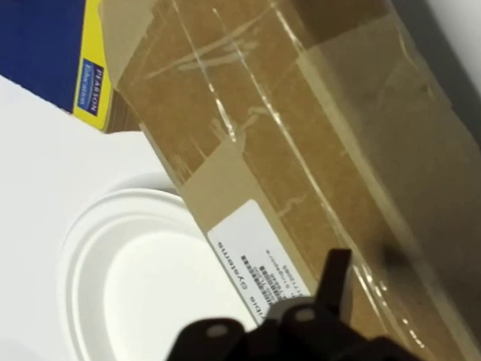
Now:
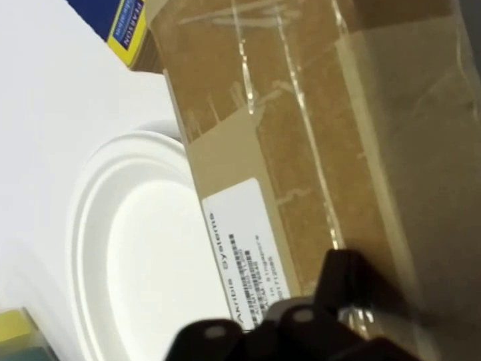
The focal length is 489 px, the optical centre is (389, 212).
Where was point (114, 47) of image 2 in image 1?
[81, 116]
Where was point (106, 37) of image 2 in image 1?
[71, 109]
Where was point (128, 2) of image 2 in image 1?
[87, 71]
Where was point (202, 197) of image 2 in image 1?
[206, 230]
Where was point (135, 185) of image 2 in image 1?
[122, 244]
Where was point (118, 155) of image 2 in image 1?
[101, 220]
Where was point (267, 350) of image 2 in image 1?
on the gripper
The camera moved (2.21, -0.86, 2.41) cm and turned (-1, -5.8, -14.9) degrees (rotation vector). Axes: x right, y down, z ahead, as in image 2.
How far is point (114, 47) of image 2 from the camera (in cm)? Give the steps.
Match in image 1: (81, 116)
Lens distortion: small
Without the rotation = (81, 116) rotated by (1, 5.8, 14.9) degrees = (178, 46)
Disparity in x = 178 - 114 = 64 px
Pixels from centre = 178 - 389 = -211 px
Depth = (focal length * move right - pixels from centre * move ahead) / disparity = (489 * 2.21 - (-211) * 2.41) / 64 = (1080.69 - (-508.51)) / 64 = 1589.2 / 64 = 24.8 cm
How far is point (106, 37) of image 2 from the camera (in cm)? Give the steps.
Match in image 1: (71, 109)
Lens distortion: small
Without the rotation = (71, 109) rotated by (1, 5.8, 14.9) degrees = (171, 38)
Disparity in x = 171 - 106 = 65 px
Pixels from centre = 171 - 389 = -218 px
Depth = (focal length * move right - pixels from centre * move ahead) / disparity = (489 * 2.21 - (-218) * 2.41) / 65 = (1080.69 - (-525.38)) / 65 = 1606.07 / 65 = 24.7 cm
